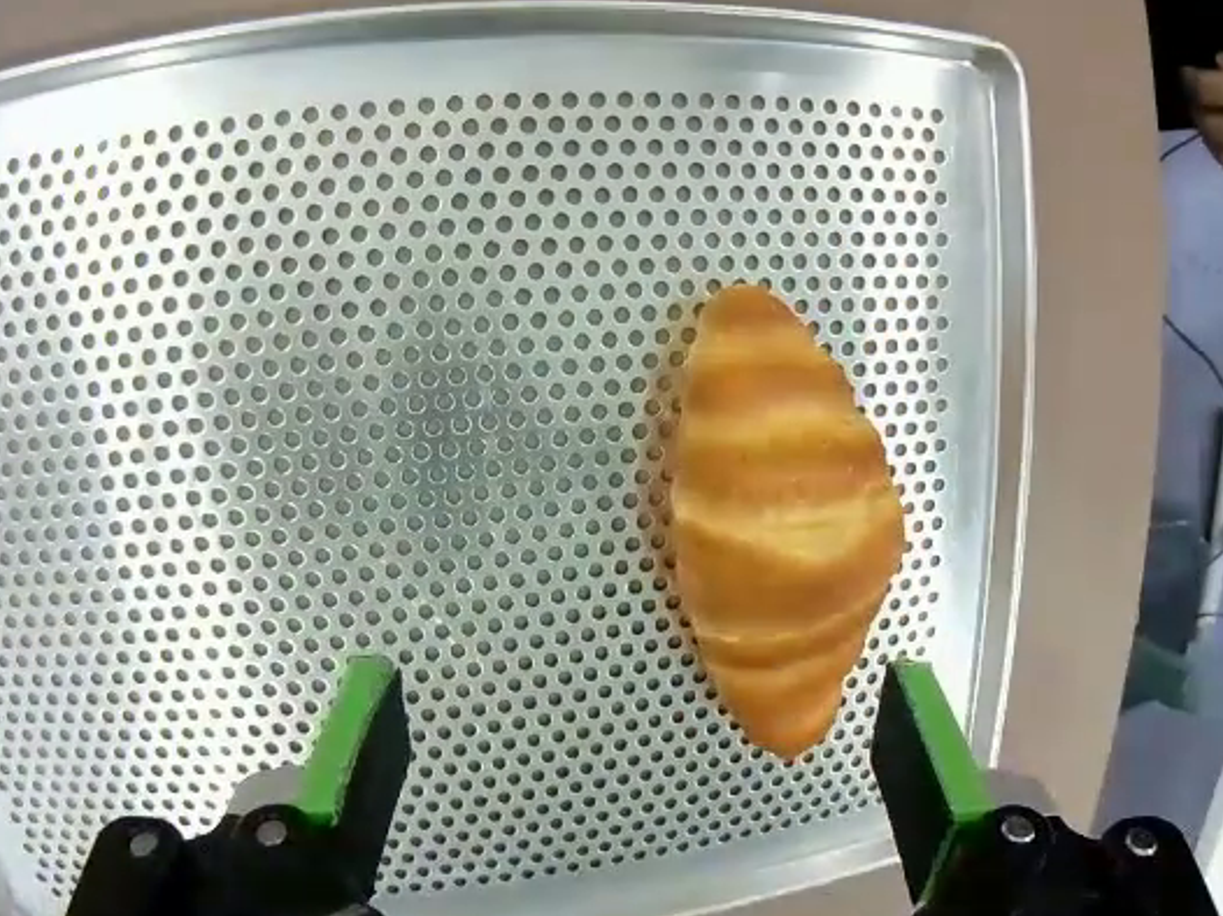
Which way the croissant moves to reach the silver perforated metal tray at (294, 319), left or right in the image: left.
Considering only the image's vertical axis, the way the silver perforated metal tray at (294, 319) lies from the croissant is up.
